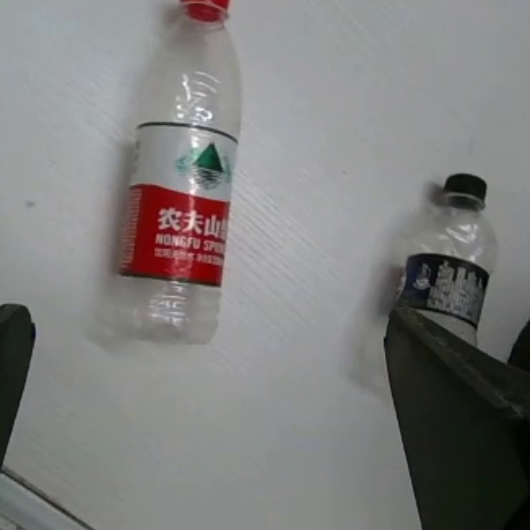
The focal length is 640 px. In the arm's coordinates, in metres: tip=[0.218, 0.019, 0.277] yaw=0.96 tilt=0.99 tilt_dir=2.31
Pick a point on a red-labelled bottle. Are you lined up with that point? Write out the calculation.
Red-labelled bottle: at (181, 186)
Where the gripper would land if it went straight down: (89, 300)
Error right in the image: about 0.043 m
Error up in the image: about 0.066 m
Image right, in the arm's axes = (cos(yaw), sin(yaw)) = (cos(0.96), sin(0.96)) = (0.574, 0.819)
Image up, in the arm's axes = (-sin(yaw), cos(yaw)) = (-0.819, 0.574)
Move = error right * image right + error up * image up = 0.043 * (0.574, 0.819) + 0.066 * (-0.819, 0.574) = (-0.029, 0.073) m
New position = tip + move = (0.218, 0.019) + (-0.029, 0.073) = (0.189, 0.092) m
Distance to move = sqrt((-0.029)^2 + 0.073^2) = 0.079 m
Lined up (within 0.02 m)? 0.079 >= 0.02, so no
